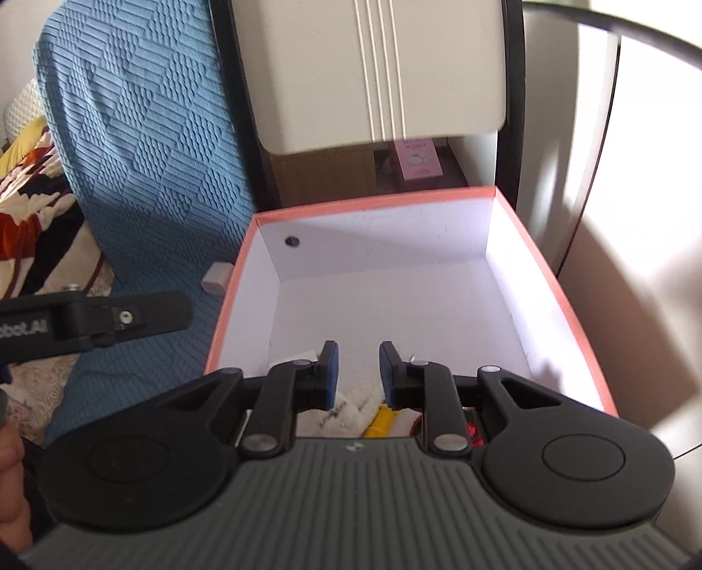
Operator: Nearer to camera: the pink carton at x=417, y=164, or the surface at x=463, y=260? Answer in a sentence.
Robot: The closer one is the surface at x=463, y=260.
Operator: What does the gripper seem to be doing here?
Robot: It seems to be reaching into an open container, perhaps to pick up or drop off an item.
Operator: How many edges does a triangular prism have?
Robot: Nine edges
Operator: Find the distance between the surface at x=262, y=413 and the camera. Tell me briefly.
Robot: About 65 mm from the camera.
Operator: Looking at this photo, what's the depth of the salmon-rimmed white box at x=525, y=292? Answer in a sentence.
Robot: The depth is 314 mm.
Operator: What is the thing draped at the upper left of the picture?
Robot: It is a blue quilted piece of fabric with a woven-looking pattern.
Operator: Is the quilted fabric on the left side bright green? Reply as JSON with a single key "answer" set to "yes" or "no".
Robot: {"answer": "no"}
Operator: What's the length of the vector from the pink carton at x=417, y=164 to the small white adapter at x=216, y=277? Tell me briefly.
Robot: Straight line: 982 mm.
